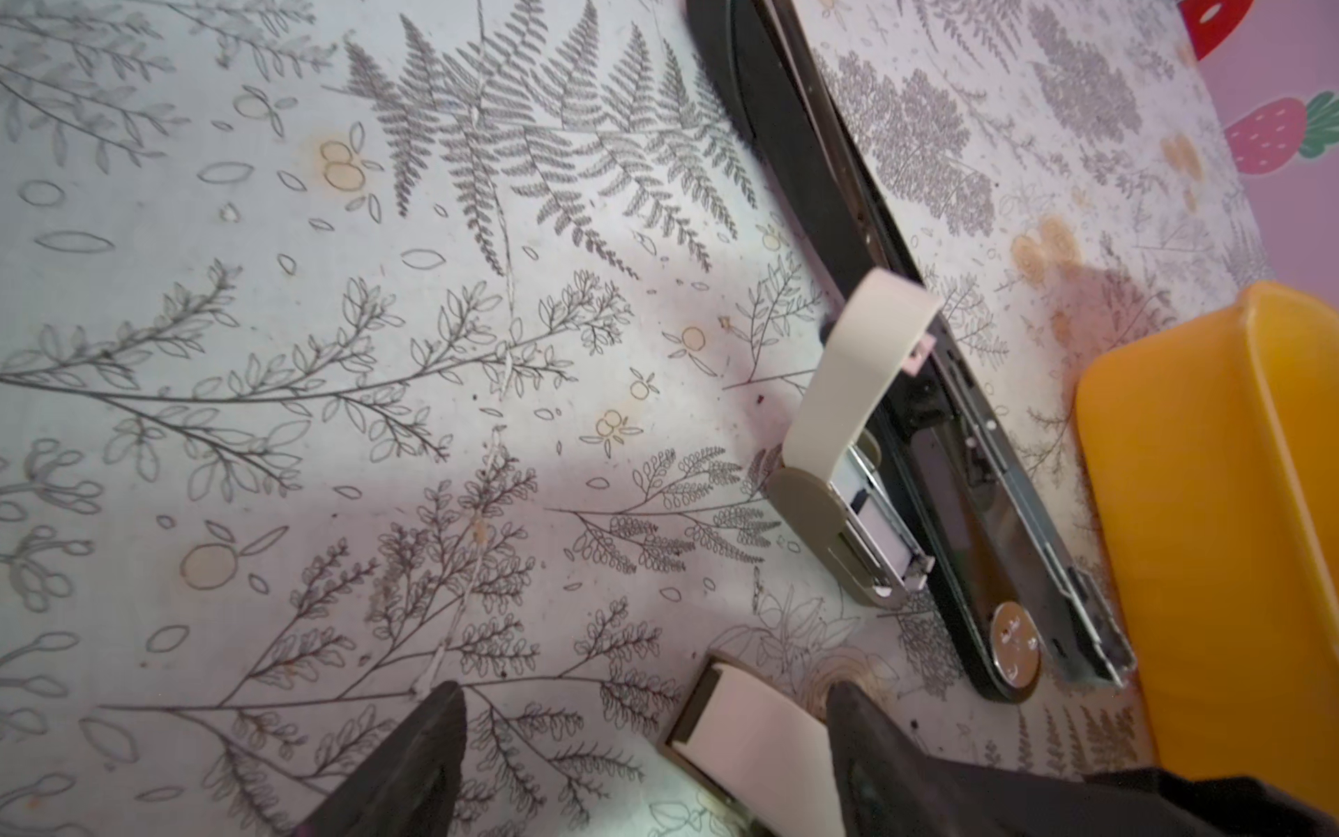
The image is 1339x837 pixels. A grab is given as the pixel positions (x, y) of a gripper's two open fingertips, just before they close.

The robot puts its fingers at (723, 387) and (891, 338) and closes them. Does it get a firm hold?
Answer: Yes

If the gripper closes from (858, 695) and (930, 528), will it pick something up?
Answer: No

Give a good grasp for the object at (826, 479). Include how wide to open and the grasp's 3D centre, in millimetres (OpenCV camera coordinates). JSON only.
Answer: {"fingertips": [[785, 573], [876, 420]], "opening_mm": 66, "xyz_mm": [60, 16, 153]}

